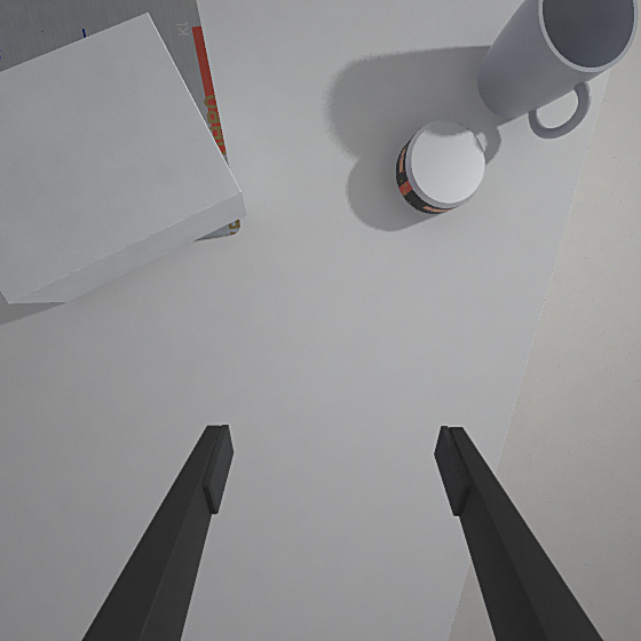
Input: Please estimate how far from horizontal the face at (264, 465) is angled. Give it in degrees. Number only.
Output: 0
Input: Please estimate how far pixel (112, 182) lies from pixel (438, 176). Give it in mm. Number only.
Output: 284
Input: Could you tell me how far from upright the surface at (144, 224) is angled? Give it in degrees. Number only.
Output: 90
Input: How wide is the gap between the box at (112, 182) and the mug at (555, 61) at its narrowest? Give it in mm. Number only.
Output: 276
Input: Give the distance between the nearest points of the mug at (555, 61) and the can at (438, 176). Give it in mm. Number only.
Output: 50
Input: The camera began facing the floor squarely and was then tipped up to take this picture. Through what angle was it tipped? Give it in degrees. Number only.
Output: 10
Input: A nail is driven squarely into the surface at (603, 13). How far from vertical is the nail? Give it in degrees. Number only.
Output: 88
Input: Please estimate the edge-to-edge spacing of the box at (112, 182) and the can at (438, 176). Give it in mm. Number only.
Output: 160
